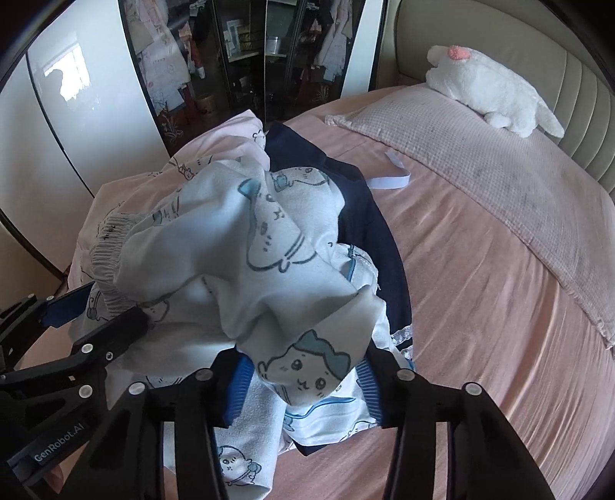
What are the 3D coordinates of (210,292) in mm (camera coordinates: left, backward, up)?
(42, -98, -12)

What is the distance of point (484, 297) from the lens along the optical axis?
0.195 meters

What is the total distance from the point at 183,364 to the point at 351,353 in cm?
8.3

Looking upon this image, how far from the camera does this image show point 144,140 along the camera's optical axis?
727mm

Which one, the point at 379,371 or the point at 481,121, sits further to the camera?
the point at 481,121

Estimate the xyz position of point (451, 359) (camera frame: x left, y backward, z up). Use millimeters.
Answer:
(-127, -170, -82)

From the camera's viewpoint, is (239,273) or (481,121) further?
(481,121)

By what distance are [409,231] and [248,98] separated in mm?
1235

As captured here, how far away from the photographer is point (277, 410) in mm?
123

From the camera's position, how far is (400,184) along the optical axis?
275mm

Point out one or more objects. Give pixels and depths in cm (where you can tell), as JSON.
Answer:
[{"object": "white plush toy", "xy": [492, 89]}, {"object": "glass-fronted wardrobe", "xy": [250, 50]}, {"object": "navy garment", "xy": [369, 231], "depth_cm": 21.6}, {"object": "pillow", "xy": [500, 185], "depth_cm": 23.9}, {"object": "trousers", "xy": [231, 239], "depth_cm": 9.4}]

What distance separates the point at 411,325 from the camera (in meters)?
0.182

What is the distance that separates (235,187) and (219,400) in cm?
8.3

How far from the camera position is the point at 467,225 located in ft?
0.796

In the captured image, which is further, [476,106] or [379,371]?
[476,106]

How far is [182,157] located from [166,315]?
155 millimetres

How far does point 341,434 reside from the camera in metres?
0.132

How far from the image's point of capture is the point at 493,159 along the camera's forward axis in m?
0.252
